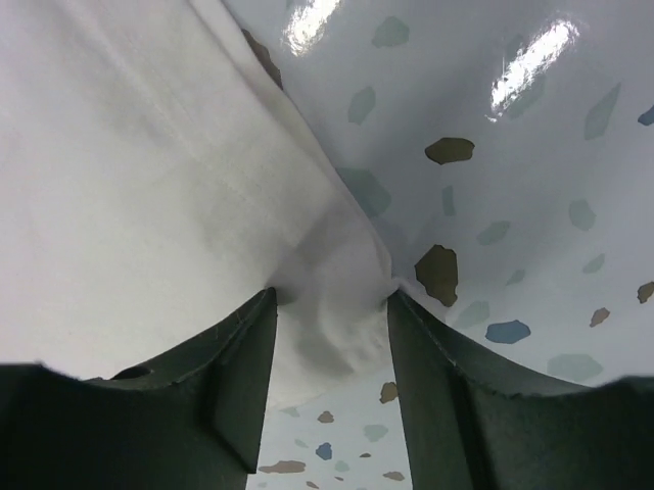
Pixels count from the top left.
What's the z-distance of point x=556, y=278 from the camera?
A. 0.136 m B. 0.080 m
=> A
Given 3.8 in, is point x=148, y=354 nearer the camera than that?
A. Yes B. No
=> B
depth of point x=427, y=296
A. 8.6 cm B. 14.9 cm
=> B
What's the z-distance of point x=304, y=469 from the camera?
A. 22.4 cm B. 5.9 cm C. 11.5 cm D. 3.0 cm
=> A
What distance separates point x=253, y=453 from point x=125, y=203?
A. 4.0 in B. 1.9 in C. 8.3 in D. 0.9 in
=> A
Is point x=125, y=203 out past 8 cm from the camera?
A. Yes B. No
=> A
